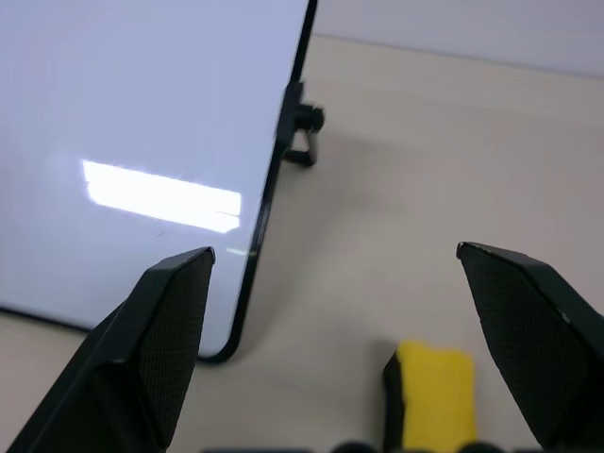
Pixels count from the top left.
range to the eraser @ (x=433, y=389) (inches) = 6.9
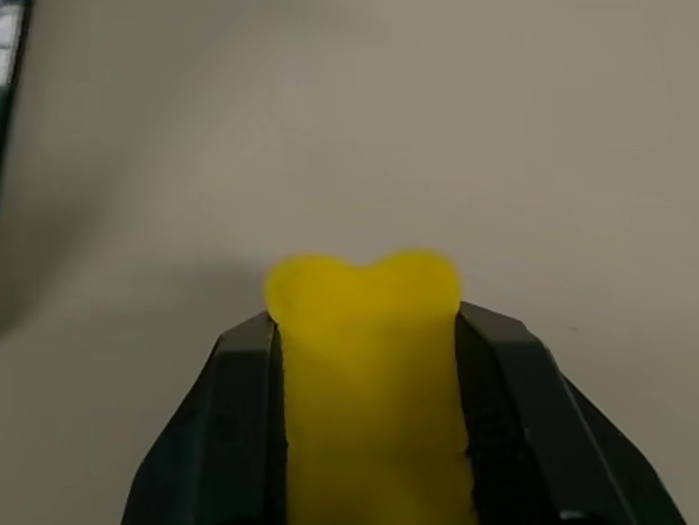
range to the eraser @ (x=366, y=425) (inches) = 3.3
